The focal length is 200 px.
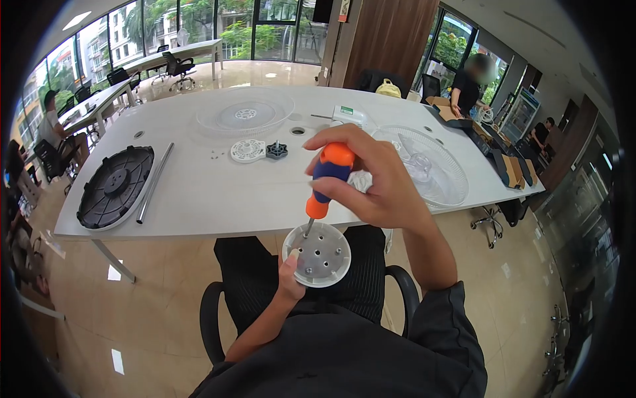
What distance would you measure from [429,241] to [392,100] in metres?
1.361

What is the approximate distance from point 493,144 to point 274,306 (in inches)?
82.79

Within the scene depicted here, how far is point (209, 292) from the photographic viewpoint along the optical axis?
0.476 m

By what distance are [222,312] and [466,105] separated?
2315 millimetres

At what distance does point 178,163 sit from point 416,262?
75.0 cm

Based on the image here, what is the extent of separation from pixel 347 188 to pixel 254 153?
1.814 ft

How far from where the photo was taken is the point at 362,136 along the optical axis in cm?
15.4

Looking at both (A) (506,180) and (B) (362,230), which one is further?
(A) (506,180)

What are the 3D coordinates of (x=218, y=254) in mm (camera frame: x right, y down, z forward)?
(-324, 181, 613)

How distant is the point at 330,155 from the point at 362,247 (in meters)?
0.522

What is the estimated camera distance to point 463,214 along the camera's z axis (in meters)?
1.874

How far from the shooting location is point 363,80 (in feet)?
4.489

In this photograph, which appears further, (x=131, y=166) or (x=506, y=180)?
(x=506, y=180)

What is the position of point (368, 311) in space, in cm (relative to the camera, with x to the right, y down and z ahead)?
(14.9, 31.1, 50.0)

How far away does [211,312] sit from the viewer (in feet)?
1.402

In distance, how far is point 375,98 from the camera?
1268mm

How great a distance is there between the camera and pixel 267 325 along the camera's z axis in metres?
0.314

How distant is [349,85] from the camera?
6.726 feet

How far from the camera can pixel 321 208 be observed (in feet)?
0.773

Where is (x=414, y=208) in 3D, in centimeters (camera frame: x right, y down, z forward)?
(10.0, 0.8, 18.8)
